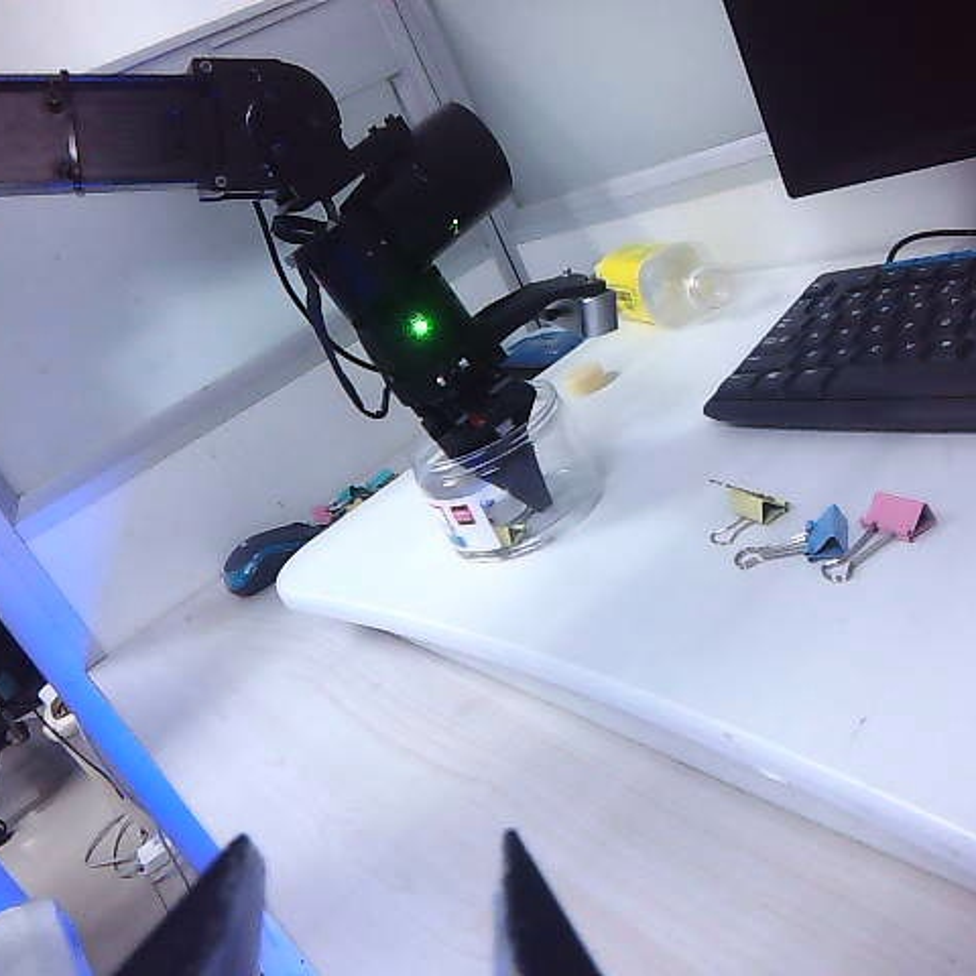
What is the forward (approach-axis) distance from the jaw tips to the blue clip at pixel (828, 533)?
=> 26.7 centimeters
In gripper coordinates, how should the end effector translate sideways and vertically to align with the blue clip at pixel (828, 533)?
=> 15.6 centimeters right; 14.3 centimeters down
